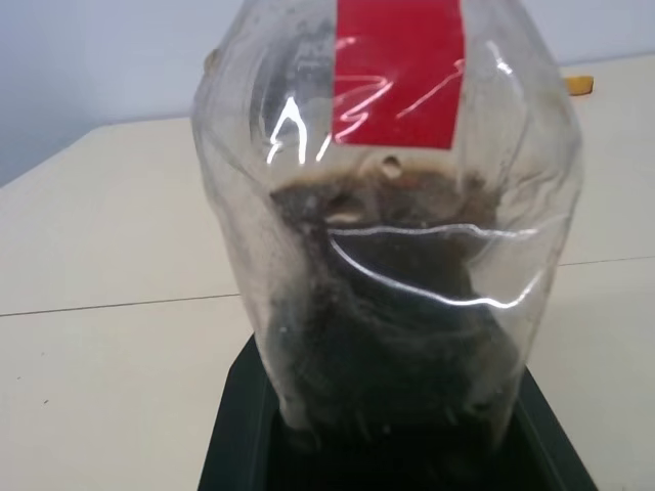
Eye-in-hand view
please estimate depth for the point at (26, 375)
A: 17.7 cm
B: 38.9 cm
A
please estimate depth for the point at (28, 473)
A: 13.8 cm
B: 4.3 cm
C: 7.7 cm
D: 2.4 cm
A
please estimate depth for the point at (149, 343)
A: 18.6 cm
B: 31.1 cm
A
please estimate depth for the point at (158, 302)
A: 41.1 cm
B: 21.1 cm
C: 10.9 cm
B
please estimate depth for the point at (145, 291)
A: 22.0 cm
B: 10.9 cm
A
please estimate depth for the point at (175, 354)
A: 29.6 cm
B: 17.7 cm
B
